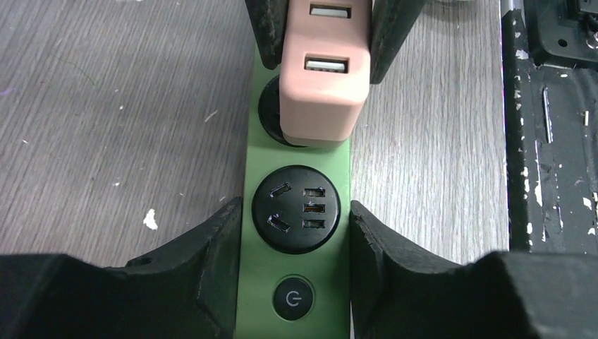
How far away from the viewer does point 125,236 sit? A rough figure will do.
Answer: Roughly 152 millimetres from the viewpoint.
between point 120,251 and point 65,306 which is further from camera
Answer: point 120,251
From point 20,35, how far is point 495,78? A rough figure will do.
Answer: Roughly 295 millimetres.
So how far away from us is point 495,78 in this picture? A rough figure will do.
Answer: Looks like 196 millimetres.
